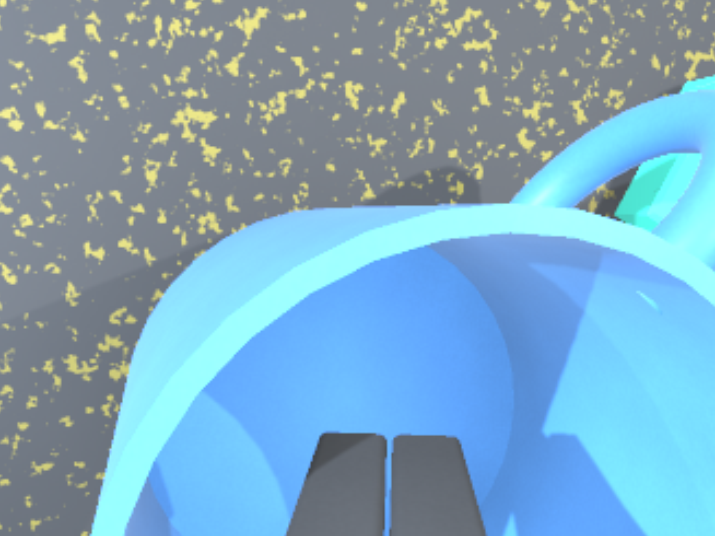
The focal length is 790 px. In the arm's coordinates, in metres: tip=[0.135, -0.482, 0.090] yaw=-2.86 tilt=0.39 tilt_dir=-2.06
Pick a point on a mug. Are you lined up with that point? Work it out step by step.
Mug: pixel (571, 447)
Where the gripper would land: (311, 383)
Offset right in the image ≈ 0.050 m
Offset up in the image ≈ -0.008 m
Image right, in the arm's axes = (cos(yaw), sin(yaw)) = (cos(-2.86), sin(-2.86)) = (-0.961, -0.278)
Image up, in the arm's axes = (-sin(yaw), cos(yaw)) = (0.278, -0.961)
Move = offset right × image right + offset up × image up = 0.050 × (-0.961, -0.278) + (-0.008) × (0.278, -0.961) = (-0.050, -0.006) m
Target = tip + move = (0.135, -0.482) + (-0.050, -0.006) = (0.085, -0.488) m
Distance to move = √((-0.050)² + (-0.006)²) = 0.050 m
Lined up (within 0.02 m)? 0.050 ≥ 0.02, so no
